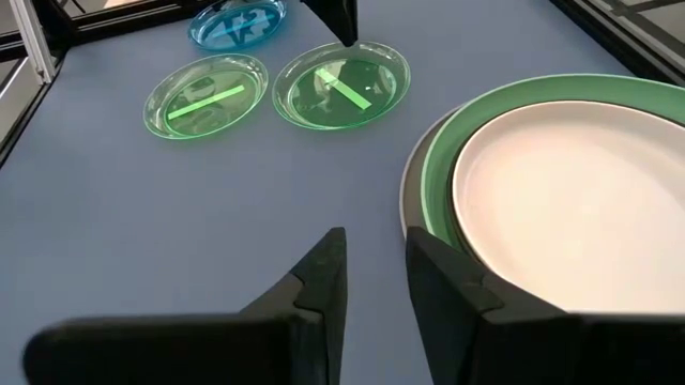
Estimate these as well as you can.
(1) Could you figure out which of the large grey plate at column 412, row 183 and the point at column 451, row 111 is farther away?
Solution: The point at column 451, row 111.
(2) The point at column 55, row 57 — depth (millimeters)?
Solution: 575 mm.
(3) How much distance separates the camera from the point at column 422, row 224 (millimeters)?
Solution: 267 mm.
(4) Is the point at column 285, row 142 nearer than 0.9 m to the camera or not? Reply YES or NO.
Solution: YES.
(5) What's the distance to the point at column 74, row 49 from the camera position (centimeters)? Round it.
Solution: 59 cm.
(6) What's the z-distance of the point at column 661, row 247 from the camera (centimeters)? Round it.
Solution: 23 cm.
